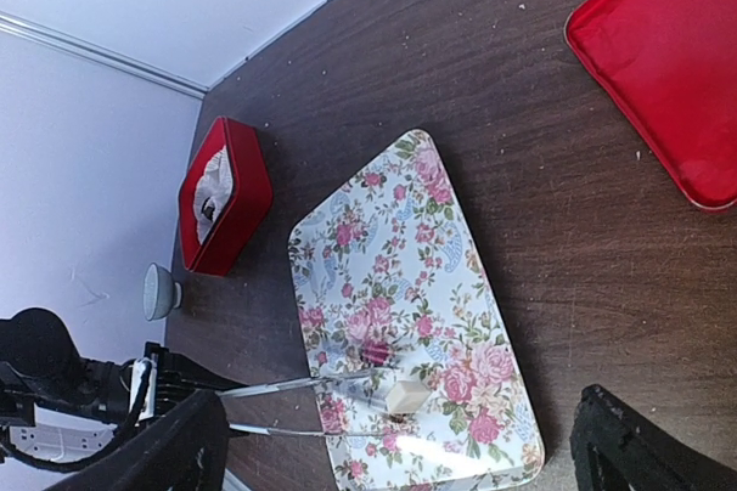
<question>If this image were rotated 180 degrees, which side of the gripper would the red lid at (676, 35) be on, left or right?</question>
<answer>Left</answer>
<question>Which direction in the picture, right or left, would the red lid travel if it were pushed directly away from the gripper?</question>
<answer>Right</answer>
